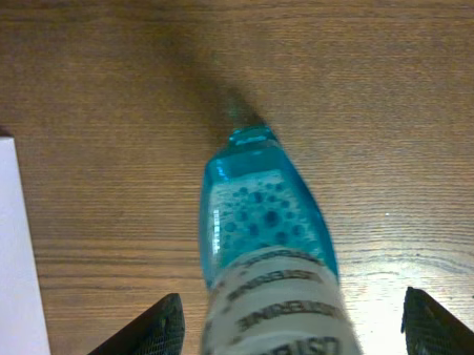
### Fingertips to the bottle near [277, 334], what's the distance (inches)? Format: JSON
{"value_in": 1.7}

